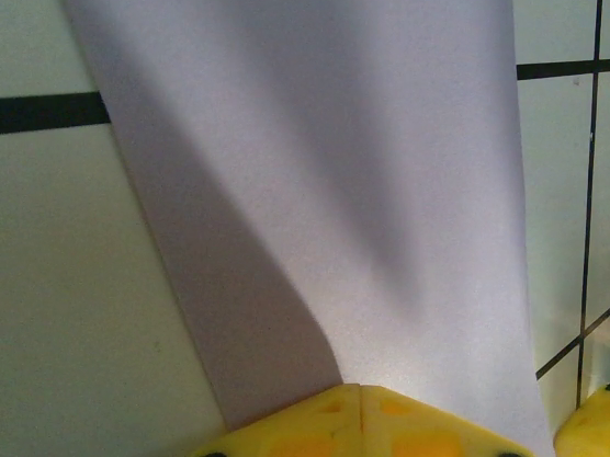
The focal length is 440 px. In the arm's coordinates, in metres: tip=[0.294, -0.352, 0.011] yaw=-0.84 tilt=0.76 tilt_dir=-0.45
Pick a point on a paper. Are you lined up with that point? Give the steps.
Paper: pixel (329, 182)
Spot straight below the gripper: (349, 403)
Gap right in the picture ~ -0.005 m
Gap up in the picture ~ 0.049 m
Picture right, in the arm's axes = (cos(yaw), sin(yaw)) = (cos(-0.84), sin(-0.84)) = (0.667, -0.745)
Picture up, in the arm's axes = (-sin(yaw), cos(yaw)) = (0.745, 0.667)
Move = gap right * picture right + gap up * picture up = -0.005 * (0.667, -0.745) + 0.049 * (0.745, 0.667) = (0.033, 0.036) m
Target = tip + move = (0.294, -0.352) + (0.033, 0.036) = (0.327, -0.316) m
Distance to move = sqrt(0.033**2 + 0.036**2) = 0.049 m
Lined up (within 0.02 m)? 0.049 >= 0.02, so no
